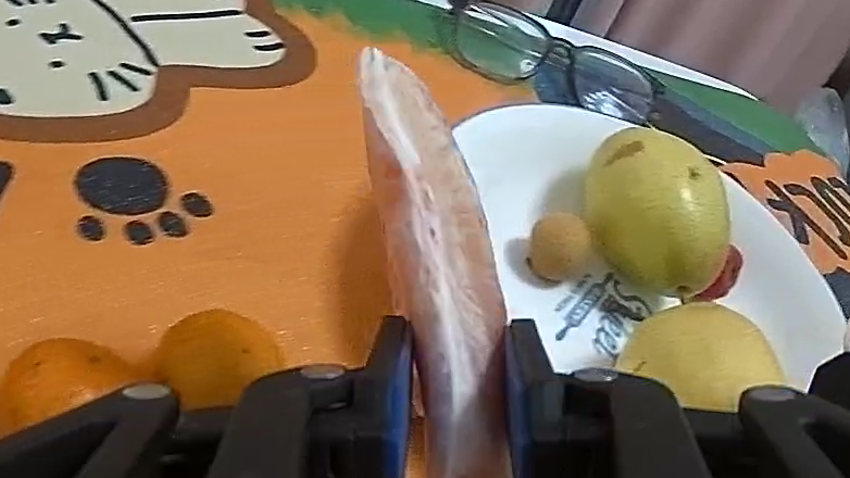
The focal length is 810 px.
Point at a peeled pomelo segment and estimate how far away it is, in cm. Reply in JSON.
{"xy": [441, 266], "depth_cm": 13.8}
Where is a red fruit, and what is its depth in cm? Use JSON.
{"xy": [730, 266], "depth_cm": 35.2}
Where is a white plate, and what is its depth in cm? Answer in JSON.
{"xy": [525, 153], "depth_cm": 35.6}
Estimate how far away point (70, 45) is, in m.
0.336
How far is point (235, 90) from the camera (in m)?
0.359
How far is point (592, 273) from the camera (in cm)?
34.7
